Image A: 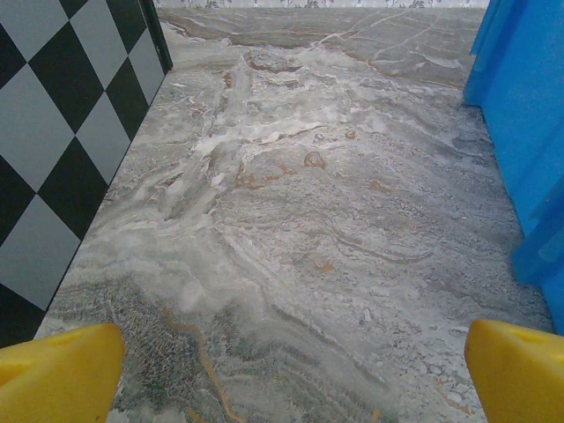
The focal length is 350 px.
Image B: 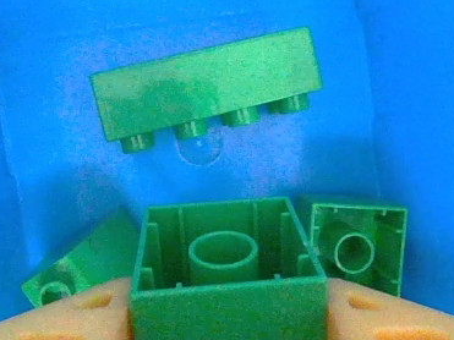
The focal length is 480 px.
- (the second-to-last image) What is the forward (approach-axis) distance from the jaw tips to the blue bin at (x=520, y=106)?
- approx. 123 mm
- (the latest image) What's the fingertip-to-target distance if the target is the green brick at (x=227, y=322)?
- approx. 16 mm
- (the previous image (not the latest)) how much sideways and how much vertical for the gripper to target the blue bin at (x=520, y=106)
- right 123 mm, up 44 mm
